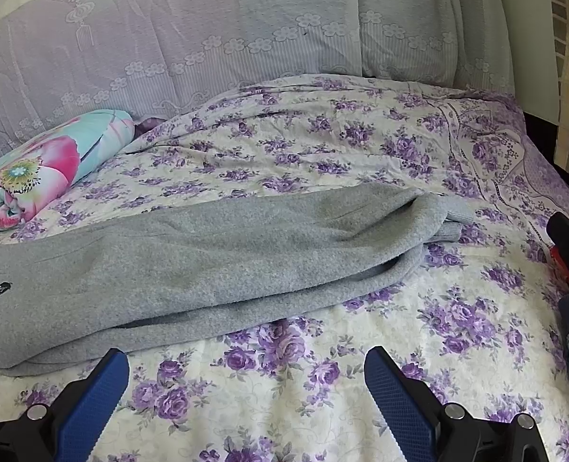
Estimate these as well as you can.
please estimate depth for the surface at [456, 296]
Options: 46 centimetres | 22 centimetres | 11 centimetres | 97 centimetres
22 centimetres
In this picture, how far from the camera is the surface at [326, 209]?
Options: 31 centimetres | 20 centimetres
31 centimetres
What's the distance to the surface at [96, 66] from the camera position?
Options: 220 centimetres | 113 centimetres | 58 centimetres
58 centimetres
